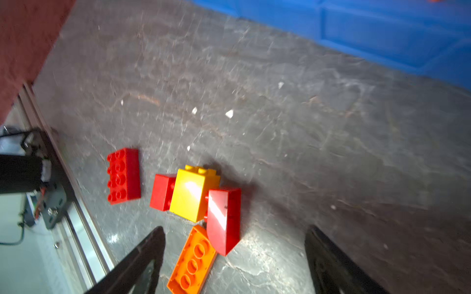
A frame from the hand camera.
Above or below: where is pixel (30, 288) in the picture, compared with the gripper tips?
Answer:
In the picture, pixel (30, 288) is below the gripper tips.
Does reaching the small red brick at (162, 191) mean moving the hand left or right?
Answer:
For the small red brick at (162, 191), it's left.
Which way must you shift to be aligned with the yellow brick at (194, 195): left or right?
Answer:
For the yellow brick at (194, 195), it's left.
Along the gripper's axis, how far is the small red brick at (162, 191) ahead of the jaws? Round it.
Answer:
The small red brick at (162, 191) is 0.07 meters ahead.
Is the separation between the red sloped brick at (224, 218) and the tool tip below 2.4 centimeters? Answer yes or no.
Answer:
No.
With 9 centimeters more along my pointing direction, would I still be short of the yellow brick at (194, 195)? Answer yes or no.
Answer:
No.
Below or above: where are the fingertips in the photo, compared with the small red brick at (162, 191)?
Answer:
In the photo, the fingertips are below the small red brick at (162, 191).
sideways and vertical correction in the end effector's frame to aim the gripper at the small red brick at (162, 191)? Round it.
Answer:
To line the gripper up with the small red brick at (162, 191) in its own frame, it should move 0.07 meters left and 0.03 meters down.
